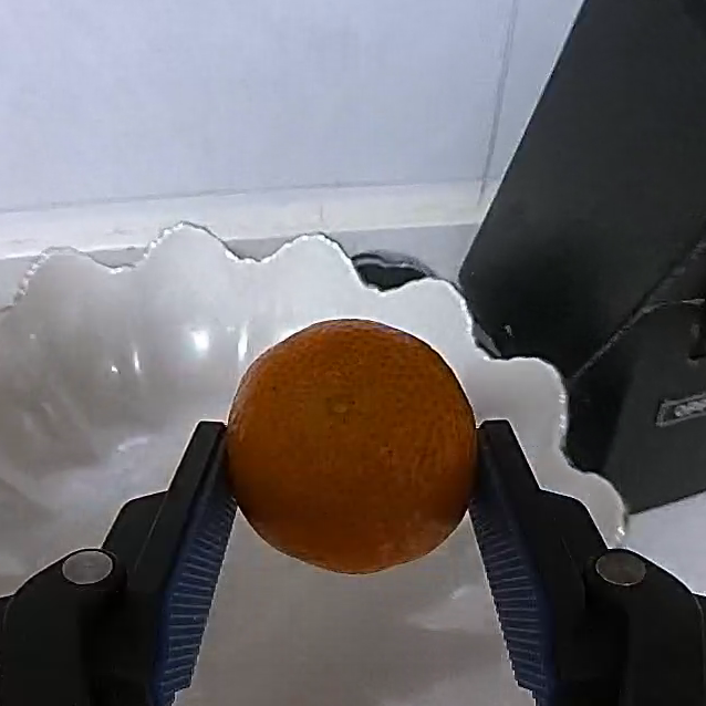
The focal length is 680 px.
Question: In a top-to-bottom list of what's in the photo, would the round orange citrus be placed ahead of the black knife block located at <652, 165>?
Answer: no

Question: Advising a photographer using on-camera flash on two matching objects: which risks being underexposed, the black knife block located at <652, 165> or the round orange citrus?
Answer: the black knife block

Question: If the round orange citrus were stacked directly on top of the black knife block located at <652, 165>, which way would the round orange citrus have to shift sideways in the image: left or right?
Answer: right

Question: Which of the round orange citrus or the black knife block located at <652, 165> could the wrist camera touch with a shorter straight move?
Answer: the round orange citrus

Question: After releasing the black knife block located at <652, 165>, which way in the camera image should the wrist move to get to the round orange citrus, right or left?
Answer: left

